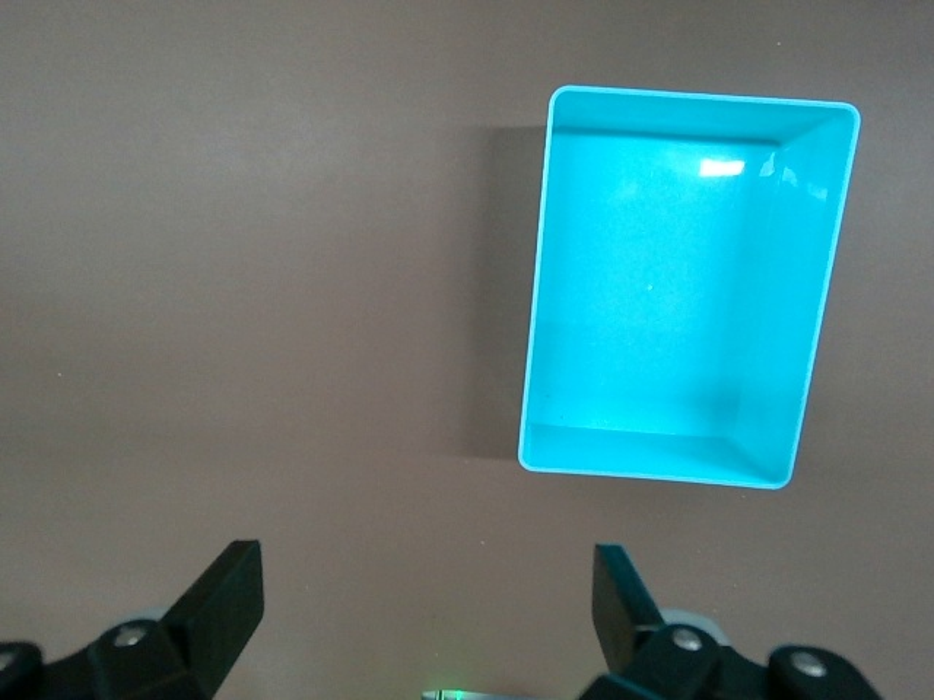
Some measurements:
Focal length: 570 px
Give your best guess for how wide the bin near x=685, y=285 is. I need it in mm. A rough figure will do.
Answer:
254 mm wide.
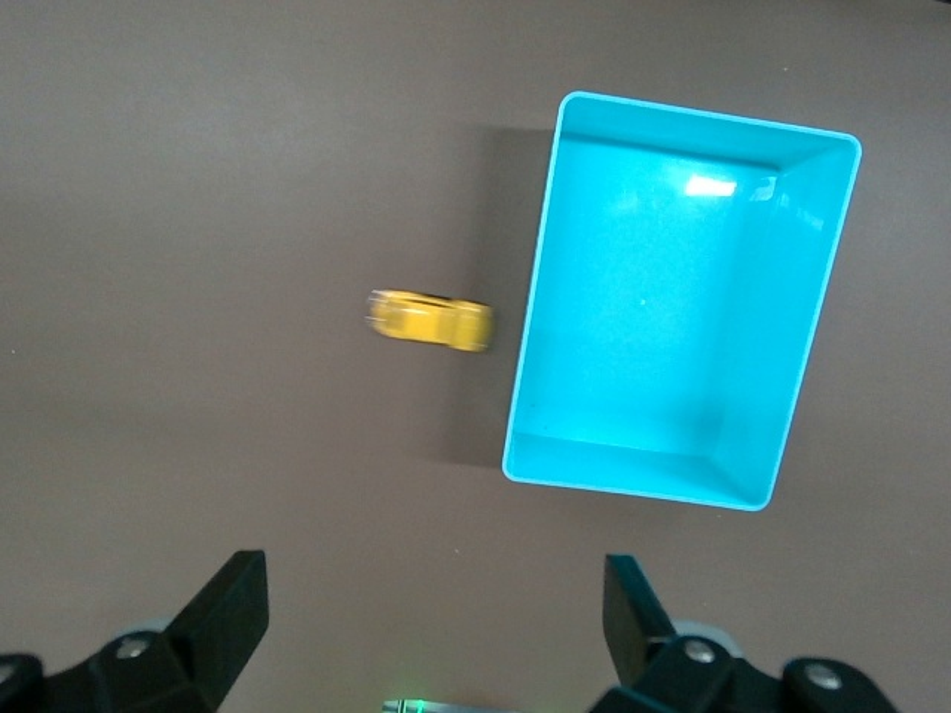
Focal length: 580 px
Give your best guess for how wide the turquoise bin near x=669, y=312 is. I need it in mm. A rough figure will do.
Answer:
250 mm wide.
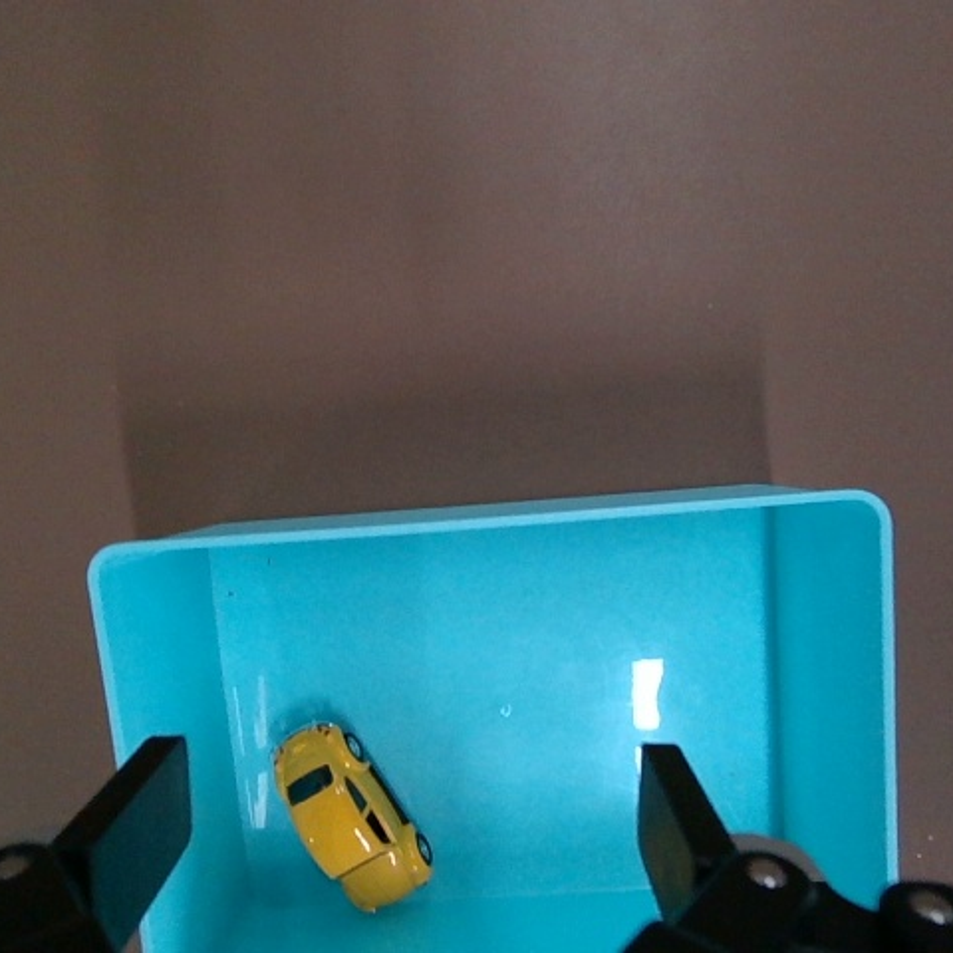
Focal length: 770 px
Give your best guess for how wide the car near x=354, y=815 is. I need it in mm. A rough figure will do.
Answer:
49 mm wide.
